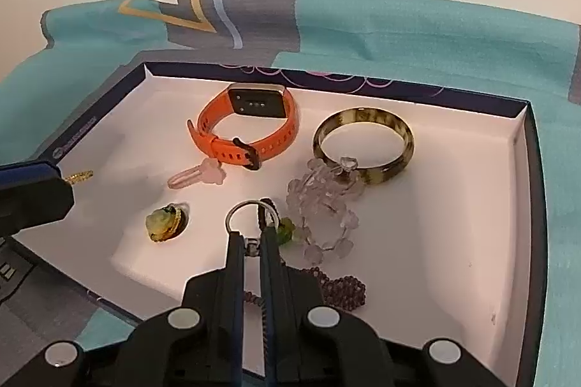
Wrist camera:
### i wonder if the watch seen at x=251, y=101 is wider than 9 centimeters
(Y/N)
N

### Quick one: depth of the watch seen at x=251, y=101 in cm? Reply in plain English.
The photo places the watch seen at x=251, y=101 at a depth of 26.9 centimeters.

